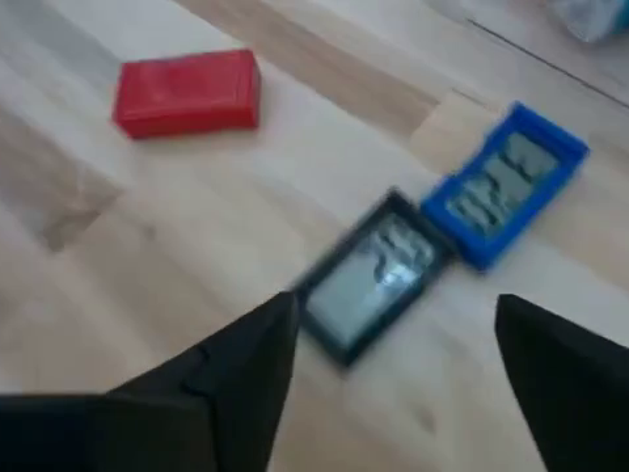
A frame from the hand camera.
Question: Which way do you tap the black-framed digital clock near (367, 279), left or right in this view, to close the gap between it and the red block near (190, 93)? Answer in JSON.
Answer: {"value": "left"}

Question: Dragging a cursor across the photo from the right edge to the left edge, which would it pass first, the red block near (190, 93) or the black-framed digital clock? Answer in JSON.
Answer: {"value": "the black-framed digital clock"}

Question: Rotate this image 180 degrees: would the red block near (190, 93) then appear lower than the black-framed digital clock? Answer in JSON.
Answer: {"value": "yes"}

